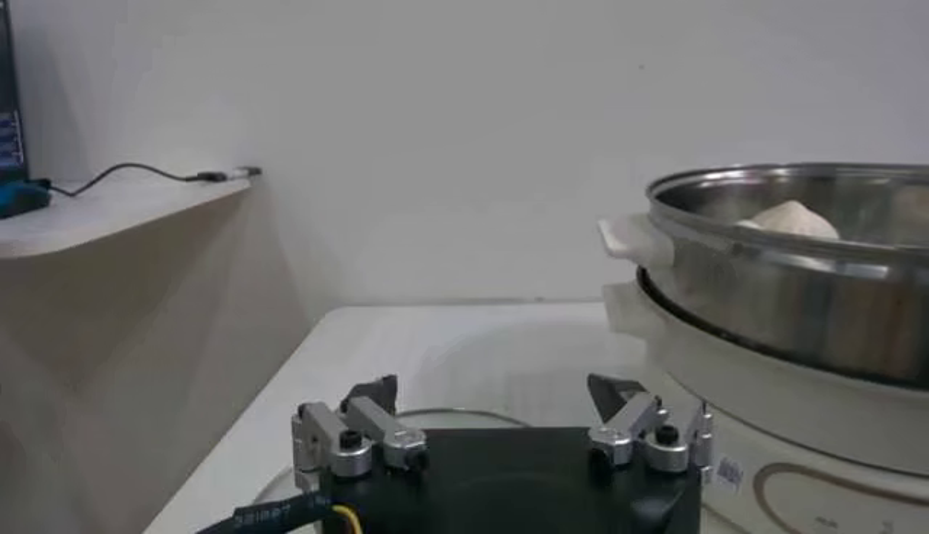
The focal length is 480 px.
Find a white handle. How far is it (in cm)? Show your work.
Location: (636, 244)
Edges: (603, 240), (671, 240)
Size in pixels = 671 - 603 = 68 px
Actual size ≈ 4.8 cm
Depth = focal length · actual size / size in pixels = 480 · 4.8 / 68 = 33.9 cm
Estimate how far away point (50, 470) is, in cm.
90.8
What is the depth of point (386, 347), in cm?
61.4
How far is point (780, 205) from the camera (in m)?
0.442
